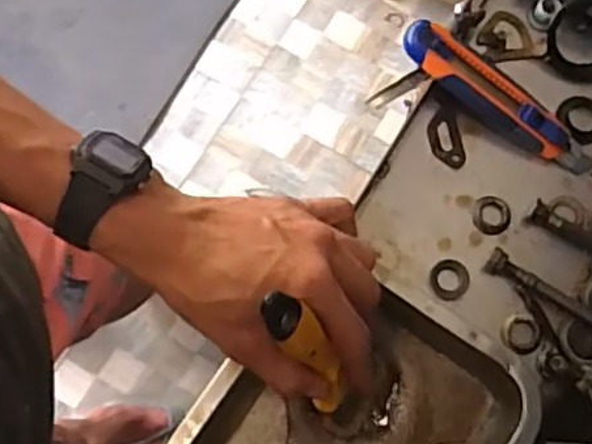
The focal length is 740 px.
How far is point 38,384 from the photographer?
1.772 feet

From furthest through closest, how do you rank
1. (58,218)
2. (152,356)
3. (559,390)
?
(152,356), (559,390), (58,218)

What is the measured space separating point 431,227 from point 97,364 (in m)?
1.016

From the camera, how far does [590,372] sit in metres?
0.499

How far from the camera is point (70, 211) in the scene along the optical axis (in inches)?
15.04

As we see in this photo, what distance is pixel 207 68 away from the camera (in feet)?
5.025

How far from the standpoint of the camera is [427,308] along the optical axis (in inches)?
18.96

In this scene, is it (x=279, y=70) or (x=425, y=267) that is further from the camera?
(x=279, y=70)

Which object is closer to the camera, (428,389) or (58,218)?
(58,218)

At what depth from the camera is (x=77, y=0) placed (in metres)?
1.551

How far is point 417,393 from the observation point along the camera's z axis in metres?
0.503

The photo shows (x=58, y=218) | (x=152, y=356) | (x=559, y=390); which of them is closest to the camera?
(x=58, y=218)

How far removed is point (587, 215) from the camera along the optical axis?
0.532 meters

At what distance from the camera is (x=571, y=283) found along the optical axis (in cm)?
51.8

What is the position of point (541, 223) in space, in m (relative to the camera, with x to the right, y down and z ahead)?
(0.176, 0.001, 0.525)

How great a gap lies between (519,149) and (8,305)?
1.267 ft

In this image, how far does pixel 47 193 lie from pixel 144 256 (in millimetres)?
57

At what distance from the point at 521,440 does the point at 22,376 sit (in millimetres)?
332

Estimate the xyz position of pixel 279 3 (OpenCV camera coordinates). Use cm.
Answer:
(-3.3, -45.9, 156.6)

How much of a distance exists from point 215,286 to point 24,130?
0.405 ft

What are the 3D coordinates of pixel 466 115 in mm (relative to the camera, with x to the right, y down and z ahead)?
(129, -80, 553)

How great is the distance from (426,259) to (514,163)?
10.3 cm

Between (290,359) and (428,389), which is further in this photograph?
(428,389)
